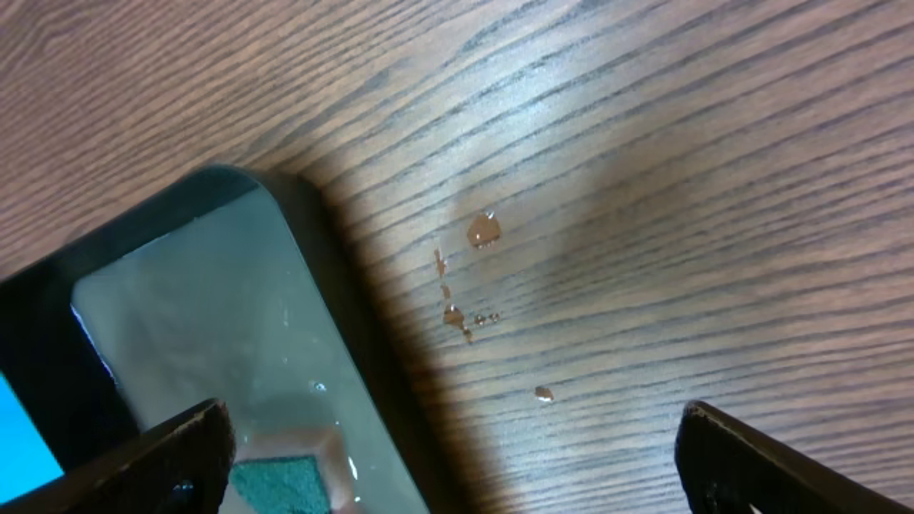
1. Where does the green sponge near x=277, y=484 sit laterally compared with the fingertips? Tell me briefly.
8.4 cm to the left.
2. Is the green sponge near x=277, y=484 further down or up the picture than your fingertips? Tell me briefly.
The green sponge near x=277, y=484 is further down in the picture.
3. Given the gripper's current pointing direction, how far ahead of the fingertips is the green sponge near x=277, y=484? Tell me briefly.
The green sponge near x=277, y=484: 8.2 cm.
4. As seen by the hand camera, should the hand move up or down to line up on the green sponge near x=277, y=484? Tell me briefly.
Direction: down.
